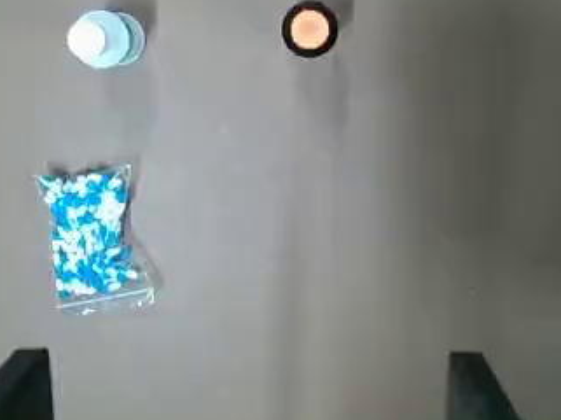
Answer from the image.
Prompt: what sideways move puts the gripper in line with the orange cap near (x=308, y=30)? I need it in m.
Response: Right: 0.016 meters.

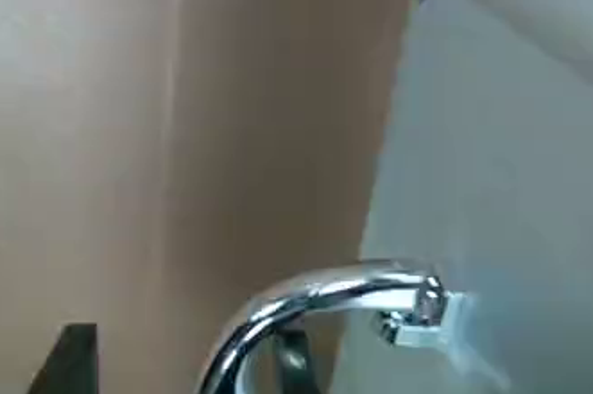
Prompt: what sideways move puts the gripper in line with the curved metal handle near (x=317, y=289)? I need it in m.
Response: Right: 0.031 meters.

